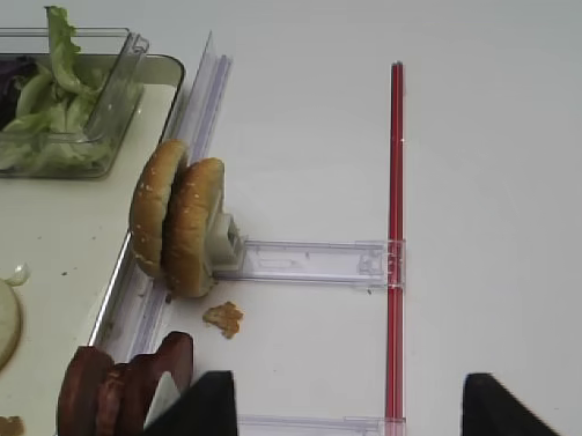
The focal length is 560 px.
Which of the crumb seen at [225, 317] or the bun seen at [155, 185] has the larger y coordinate if y increases upward in the image? the bun
If you had to point to where the bun isn't, would you point left or right of centre? right
To bring the bun and the gripper together by moving only the bun, which way should it go in the camera view: left or right? right
